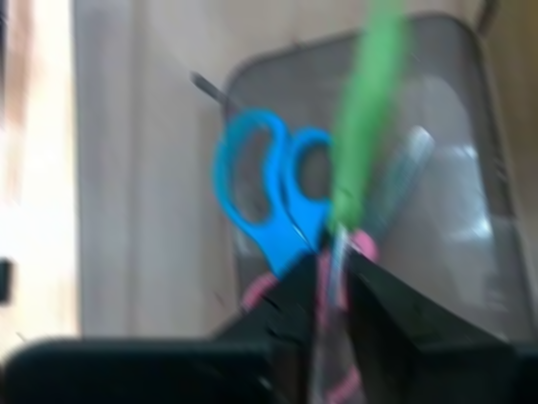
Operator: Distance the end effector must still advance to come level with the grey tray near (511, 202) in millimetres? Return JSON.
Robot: {"answer_mm": 38}
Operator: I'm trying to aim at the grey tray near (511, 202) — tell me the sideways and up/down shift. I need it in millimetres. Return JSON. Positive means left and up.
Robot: {"left_mm": -74, "up_mm": 6}
